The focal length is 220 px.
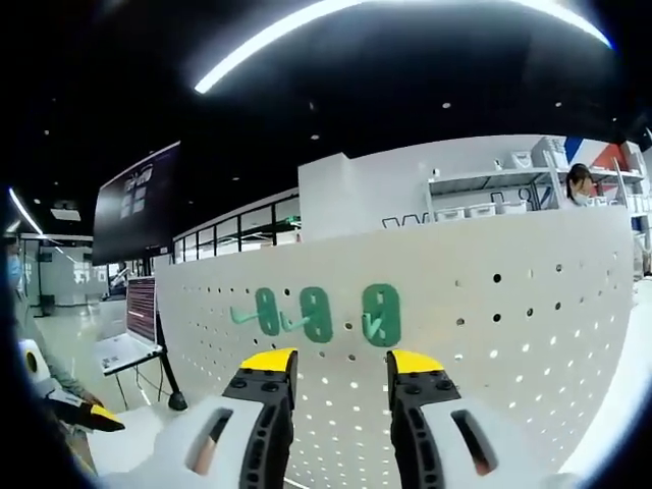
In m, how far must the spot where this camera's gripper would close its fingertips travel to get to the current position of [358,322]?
0.018

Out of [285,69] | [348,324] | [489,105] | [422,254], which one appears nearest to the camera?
[422,254]

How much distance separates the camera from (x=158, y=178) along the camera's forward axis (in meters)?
0.466

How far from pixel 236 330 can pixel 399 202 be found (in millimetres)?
2569

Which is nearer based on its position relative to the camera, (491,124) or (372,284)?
(372,284)

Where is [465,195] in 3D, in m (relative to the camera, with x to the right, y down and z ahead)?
(1.482, -0.638, 2.146)

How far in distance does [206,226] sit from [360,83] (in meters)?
4.900

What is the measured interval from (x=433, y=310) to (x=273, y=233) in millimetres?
4094

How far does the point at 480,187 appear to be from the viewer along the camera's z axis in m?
1.997

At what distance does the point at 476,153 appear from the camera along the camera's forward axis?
6.820 ft

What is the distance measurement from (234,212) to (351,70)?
151.30 inches

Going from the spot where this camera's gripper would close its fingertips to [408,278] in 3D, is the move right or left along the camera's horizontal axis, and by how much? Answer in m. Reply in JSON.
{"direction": "right", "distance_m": 0.033}

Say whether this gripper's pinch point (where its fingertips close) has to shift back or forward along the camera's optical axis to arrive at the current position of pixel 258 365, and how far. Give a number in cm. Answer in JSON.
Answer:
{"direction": "back", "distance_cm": 4.7}

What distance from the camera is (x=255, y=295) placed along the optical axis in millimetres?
188

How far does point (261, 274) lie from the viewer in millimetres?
184

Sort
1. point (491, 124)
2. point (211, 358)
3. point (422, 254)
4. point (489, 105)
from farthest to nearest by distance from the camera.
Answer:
point (491, 124)
point (489, 105)
point (211, 358)
point (422, 254)

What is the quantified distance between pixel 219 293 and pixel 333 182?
8.964ft

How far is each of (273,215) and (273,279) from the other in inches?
159.44

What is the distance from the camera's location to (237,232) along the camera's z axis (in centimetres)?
432.5

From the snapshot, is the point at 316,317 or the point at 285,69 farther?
the point at 285,69

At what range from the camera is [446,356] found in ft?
0.387

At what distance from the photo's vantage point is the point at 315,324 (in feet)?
0.524

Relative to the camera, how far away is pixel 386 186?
8.557 ft

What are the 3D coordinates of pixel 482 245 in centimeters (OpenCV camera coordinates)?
(8.9, -0.3, 11.2)

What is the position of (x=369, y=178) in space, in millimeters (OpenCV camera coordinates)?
(416, -937, 2722)

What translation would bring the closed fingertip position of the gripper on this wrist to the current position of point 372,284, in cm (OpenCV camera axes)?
(1.2, -3.2, 1.4)

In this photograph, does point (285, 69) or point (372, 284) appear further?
point (285, 69)
